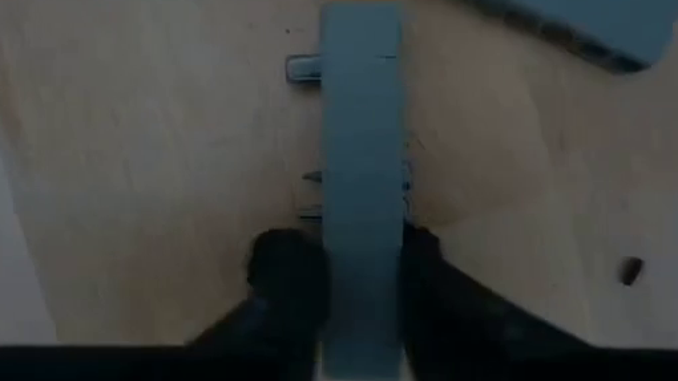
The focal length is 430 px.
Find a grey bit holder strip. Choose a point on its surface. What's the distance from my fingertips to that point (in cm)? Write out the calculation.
Where the fingertips would meet: at (355, 251), depth ~ 10.9 cm
Grey bit holder strip: at (354, 68), depth ~ 9.6 cm
Ahead = object depth - fingertip depth = 9.6 - 10.9 = -1.3 cm
Right of the fingertips ~ -0.2 cm
Down from the fingertips ~ -4.3 cm
Straight-line distance = sqrt(ahead**2 + right**2 + down**2) = sqrt((-1.3)**2 + (-0.2)**2 + (-4.3)**2) = 4.5 cm
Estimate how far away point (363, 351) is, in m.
0.097
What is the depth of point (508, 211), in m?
0.101
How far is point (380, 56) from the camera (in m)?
0.096
